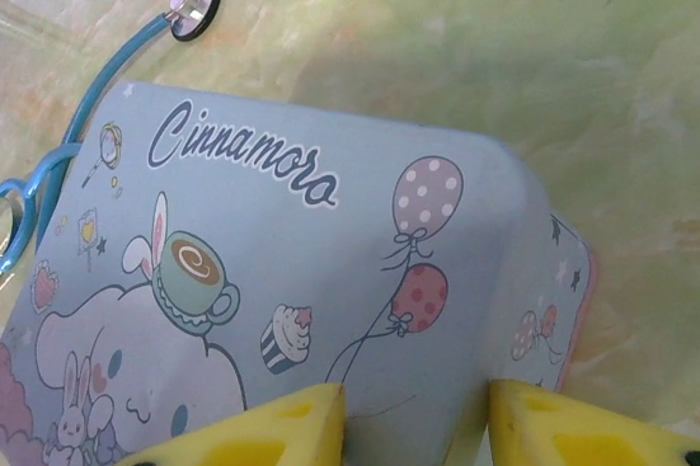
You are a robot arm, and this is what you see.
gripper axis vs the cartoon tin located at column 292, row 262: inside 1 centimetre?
No
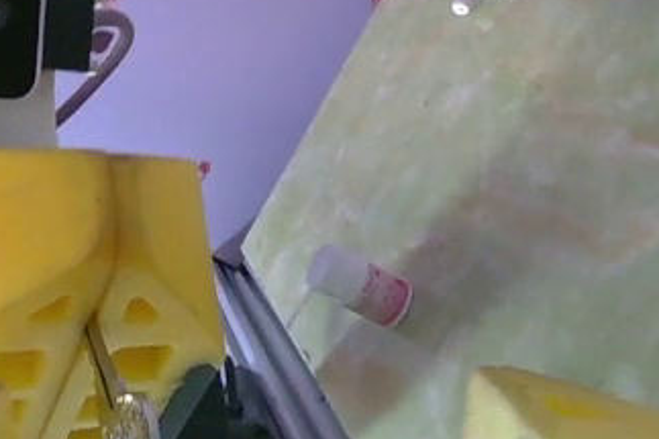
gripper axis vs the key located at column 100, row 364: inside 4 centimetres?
Yes
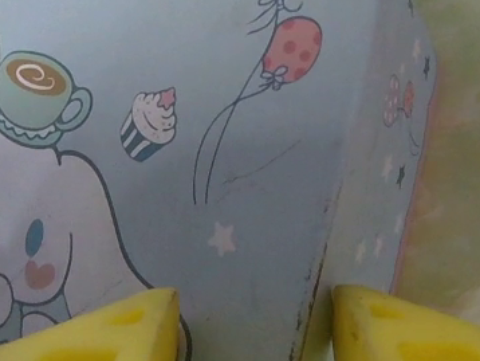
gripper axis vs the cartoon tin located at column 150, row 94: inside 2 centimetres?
No
